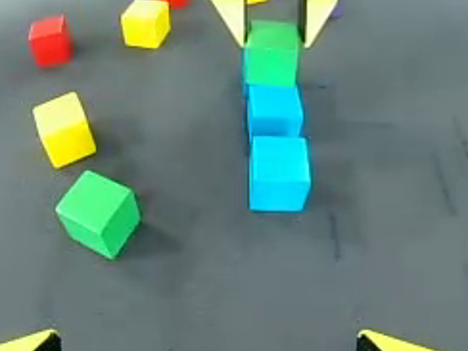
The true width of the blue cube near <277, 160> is 3cm.
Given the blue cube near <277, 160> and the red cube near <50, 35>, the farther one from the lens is the red cube.
